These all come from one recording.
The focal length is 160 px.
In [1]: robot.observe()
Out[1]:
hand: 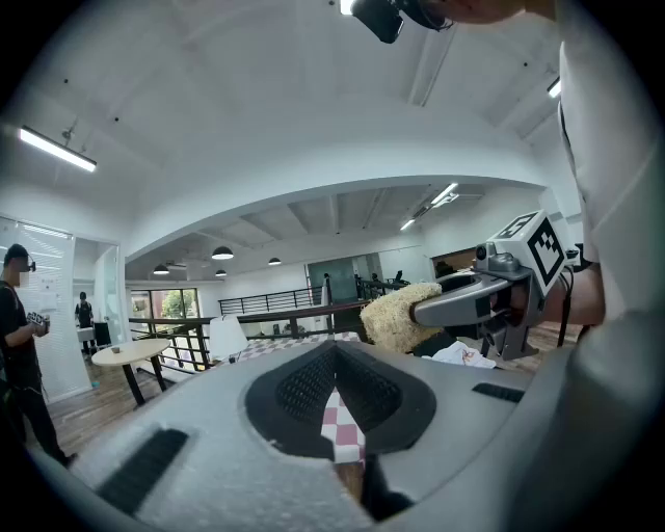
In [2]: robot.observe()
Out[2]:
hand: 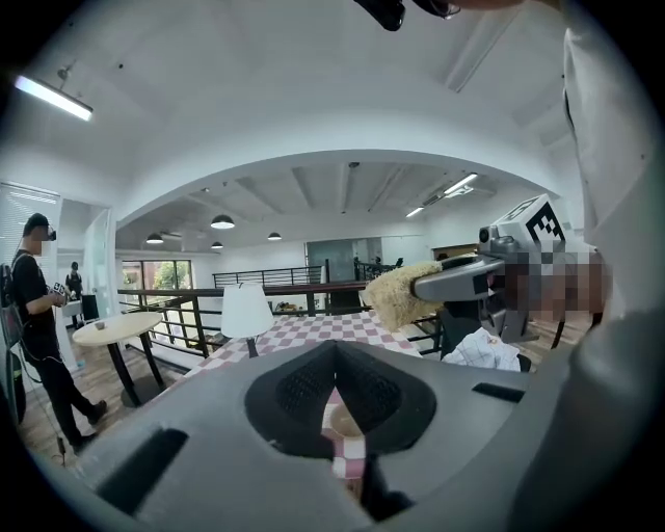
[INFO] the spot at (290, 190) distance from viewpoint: 4.7m
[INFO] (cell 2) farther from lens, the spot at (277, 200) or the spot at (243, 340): The spot at (277, 200)
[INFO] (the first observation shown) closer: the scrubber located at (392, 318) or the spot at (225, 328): The scrubber located at (392, 318)
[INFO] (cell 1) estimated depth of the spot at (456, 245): 5.2m
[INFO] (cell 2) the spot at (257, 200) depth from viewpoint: 4.7m
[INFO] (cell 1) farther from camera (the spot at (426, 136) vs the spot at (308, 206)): The spot at (308, 206)
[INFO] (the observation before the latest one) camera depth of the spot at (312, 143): 1.5m
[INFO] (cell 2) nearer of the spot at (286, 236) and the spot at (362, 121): The spot at (362, 121)
